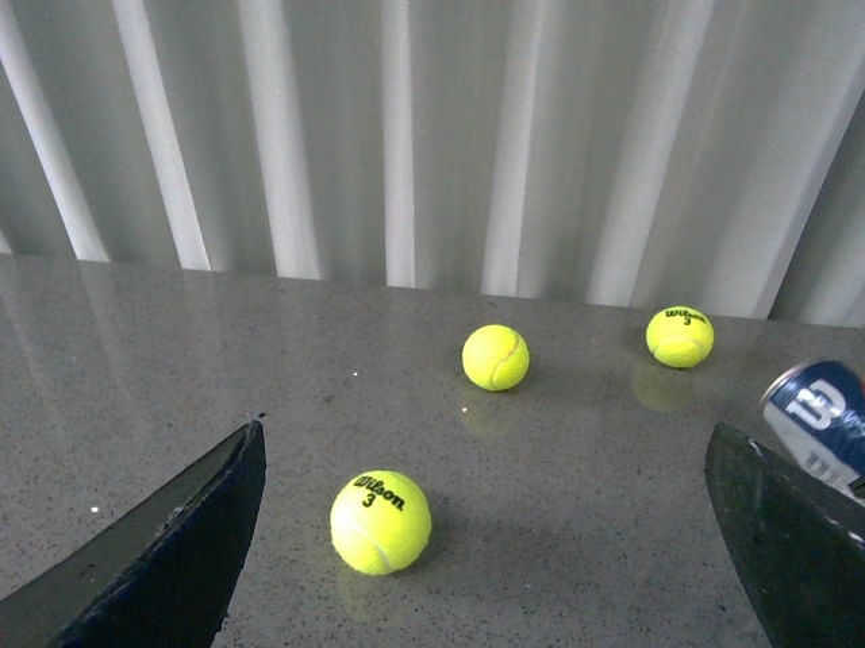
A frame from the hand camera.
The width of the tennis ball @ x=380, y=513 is 6.6 centimetres.
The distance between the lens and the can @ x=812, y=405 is 32.9 centimetres.
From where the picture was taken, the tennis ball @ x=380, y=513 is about 34.9 centimetres away.
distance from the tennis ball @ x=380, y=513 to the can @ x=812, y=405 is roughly 27.8 centimetres
